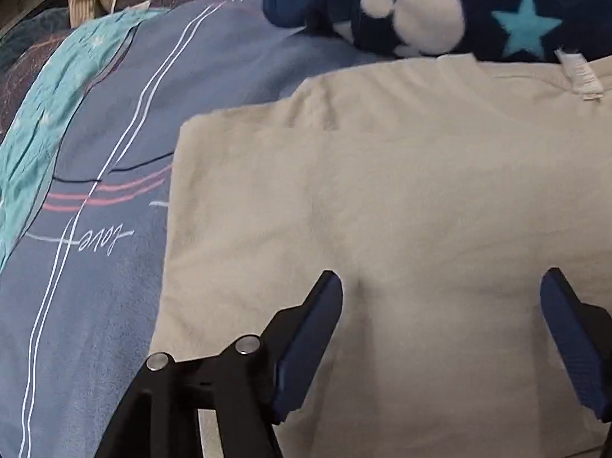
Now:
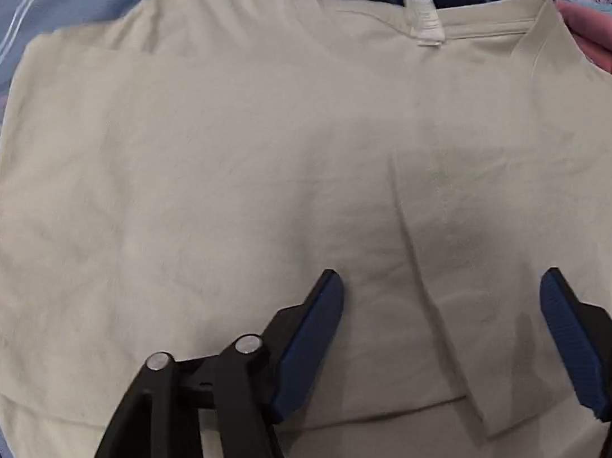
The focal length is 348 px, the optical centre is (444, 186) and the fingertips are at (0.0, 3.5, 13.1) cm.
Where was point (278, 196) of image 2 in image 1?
[512, 252]
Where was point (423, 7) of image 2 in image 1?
[576, 62]
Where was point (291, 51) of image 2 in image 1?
[479, 121]
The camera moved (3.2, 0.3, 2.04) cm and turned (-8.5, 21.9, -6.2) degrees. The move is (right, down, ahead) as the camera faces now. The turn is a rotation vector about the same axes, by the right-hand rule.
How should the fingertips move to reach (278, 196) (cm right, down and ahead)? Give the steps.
Same point in image 1: (512, 252)
Lens distortion: too large to triangulate
Depth ≈ 11.8 cm
Right of the camera ≈ -6.1 cm
Down from the camera ≈ 0.4 cm
Offset = (right, down, depth) - fingertips = (-6.1, 0.4, 11.8) - (0.0, 3.5, 13.1) = (-6.1, -3.1, -1.3) cm
Between the fingers? no
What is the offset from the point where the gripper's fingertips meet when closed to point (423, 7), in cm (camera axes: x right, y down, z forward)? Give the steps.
Same point in image 1: (576, 62)
Lens distortion: too large to triangulate
Depth ≈ 21.5 cm
Right of the camera ≈ -1.5 cm
Down from the camera ≈ -12.3 cm
Offset = (right, down, depth) - fingertips = (-1.5, -12.3, 21.5) - (0.0, 3.5, 13.1) = (-1.5, -15.8, 8.4) cm
Between the fingers? no
